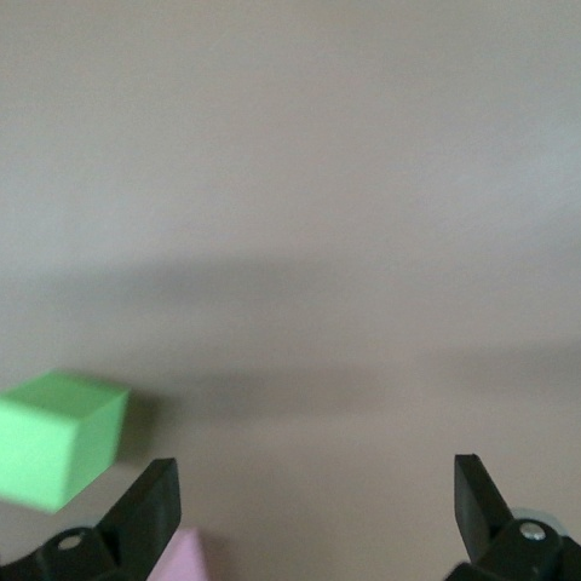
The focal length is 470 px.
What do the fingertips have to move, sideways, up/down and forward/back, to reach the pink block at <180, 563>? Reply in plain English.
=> Reaching the pink block at <180, 563> means the fingers travel 11 centimetres left, 16 centimetres down and 17 centimetres forward.
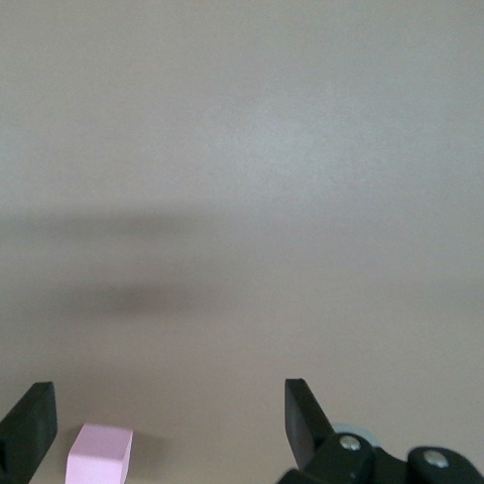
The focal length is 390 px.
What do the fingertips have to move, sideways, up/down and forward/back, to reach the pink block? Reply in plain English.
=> Reaching the pink block means the fingers travel 10 centimetres left, 21 centimetres down and 26 centimetres forward.
